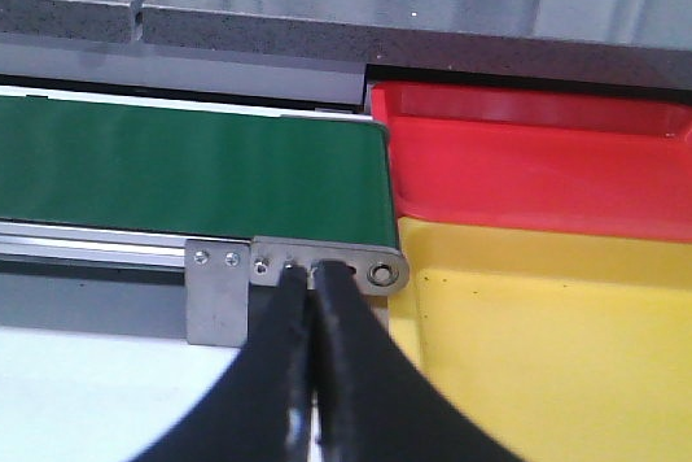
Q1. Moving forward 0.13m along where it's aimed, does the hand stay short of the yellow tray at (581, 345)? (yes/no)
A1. Yes

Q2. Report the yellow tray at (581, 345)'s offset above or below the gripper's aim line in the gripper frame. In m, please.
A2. Down: 0.165m

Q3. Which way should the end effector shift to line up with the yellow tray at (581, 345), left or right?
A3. Right

